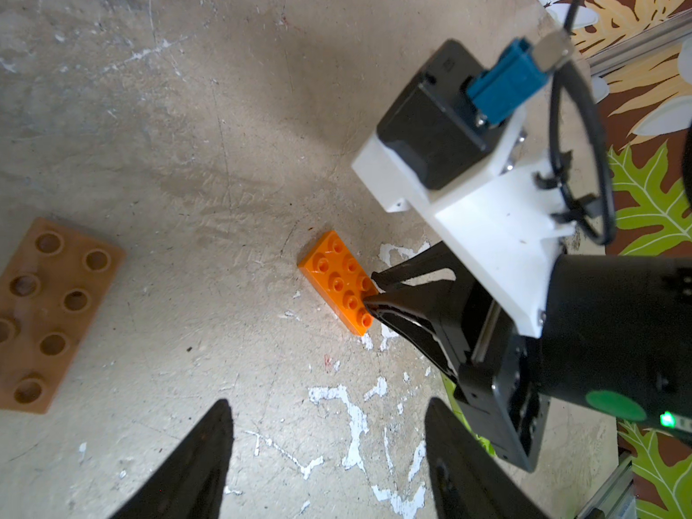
[request] The small orange studded brick at [334, 271] closer than 2 in to the fingertips? True or false?
[reply] False.
